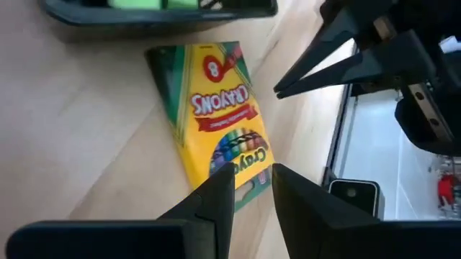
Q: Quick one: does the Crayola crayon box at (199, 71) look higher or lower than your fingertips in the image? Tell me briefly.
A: In the image, the Crayola crayon box at (199, 71) appears higher than the fingertips.
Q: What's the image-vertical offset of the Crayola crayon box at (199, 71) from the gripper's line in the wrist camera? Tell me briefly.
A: Nudge it 0.041 m up.
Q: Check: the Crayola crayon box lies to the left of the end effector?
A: Yes
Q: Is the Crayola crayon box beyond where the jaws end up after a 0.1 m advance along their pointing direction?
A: No
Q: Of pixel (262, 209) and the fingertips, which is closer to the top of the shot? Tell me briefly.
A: The fingertips are closer to the top edge than pixel (262, 209).
